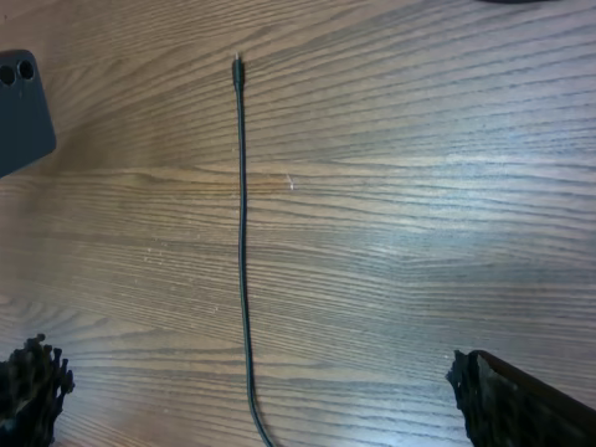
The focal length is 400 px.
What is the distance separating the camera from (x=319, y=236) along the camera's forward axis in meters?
0.330

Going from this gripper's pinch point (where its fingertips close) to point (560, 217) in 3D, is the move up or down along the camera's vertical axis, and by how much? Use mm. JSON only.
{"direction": "up", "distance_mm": 38}

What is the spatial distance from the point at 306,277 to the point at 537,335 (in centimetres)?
16.3

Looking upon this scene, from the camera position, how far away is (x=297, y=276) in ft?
1.109

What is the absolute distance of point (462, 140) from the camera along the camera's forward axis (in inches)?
11.32

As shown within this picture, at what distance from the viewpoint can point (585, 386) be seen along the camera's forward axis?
10.26 inches

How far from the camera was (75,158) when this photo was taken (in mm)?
451

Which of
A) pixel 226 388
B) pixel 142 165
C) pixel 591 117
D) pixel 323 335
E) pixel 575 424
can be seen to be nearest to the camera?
pixel 575 424

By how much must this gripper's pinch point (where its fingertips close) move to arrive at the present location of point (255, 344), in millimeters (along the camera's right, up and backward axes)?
(-31, -72, -260)

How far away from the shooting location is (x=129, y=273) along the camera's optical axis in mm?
416

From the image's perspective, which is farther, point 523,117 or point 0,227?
point 0,227

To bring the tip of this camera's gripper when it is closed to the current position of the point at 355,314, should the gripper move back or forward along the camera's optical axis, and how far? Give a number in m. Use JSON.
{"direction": "forward", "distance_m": 0.224}

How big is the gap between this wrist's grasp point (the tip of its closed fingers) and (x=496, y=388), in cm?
4.8

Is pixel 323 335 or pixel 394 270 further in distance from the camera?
pixel 323 335

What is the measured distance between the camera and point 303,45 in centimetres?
33.5

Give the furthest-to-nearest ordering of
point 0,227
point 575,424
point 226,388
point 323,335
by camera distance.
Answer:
point 0,227, point 226,388, point 323,335, point 575,424

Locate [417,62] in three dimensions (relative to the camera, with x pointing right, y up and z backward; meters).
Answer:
(0.086, 0.117, -0.299)

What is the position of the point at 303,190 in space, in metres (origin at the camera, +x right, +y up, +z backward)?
(0.004, 0.027, -0.335)

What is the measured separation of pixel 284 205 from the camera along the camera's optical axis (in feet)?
1.122

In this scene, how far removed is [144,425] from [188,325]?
12.6cm

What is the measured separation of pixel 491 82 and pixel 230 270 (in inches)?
9.86

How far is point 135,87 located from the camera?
16.22 inches

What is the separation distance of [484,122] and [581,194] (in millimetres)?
73

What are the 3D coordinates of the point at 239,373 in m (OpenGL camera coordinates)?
(-0.054, -0.135, -0.361)

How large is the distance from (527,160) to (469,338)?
0.125 metres

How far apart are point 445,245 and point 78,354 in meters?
0.415

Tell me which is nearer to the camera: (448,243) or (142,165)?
(448,243)
